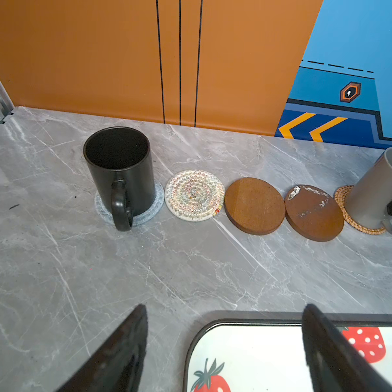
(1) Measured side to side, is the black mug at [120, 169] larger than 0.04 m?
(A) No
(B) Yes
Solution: (B)
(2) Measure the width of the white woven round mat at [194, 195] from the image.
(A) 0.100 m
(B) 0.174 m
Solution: (A)
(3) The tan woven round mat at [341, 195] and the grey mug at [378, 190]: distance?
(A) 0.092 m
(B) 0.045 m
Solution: (A)
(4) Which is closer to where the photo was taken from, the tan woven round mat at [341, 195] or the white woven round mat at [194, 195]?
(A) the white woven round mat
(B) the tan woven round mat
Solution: (A)
